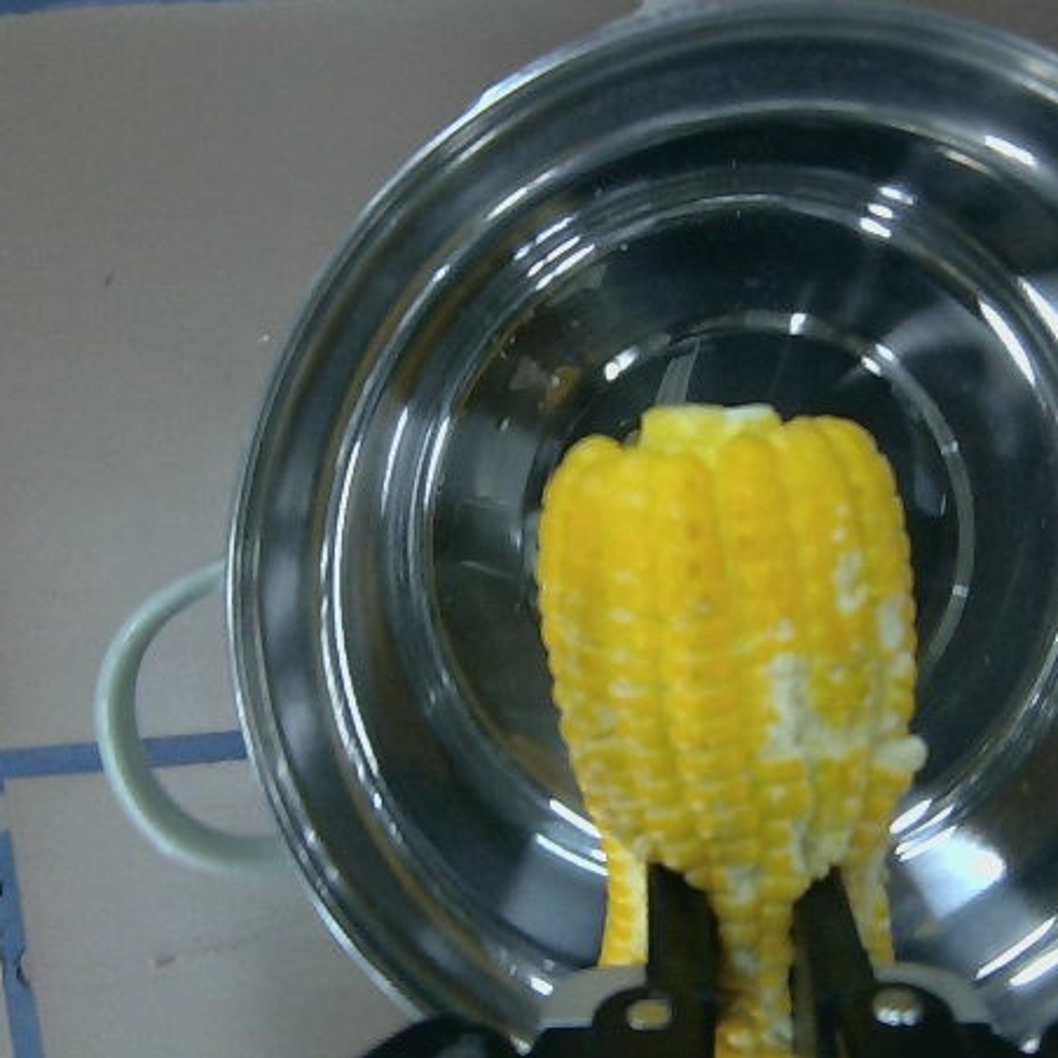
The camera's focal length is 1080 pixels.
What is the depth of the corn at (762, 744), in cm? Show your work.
Real size ~ 4.4 cm
Edges: (574, 760), (906, 733)
Size in the image = sqrt((906 - 574)**2 + (760 - 733)**2) = 333 px
Depth = focal length * real size / size in the image = 1080 * 4.4 / 333 = 14.3 cm
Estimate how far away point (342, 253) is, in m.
0.21
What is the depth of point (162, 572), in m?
0.35
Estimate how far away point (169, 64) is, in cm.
33.4
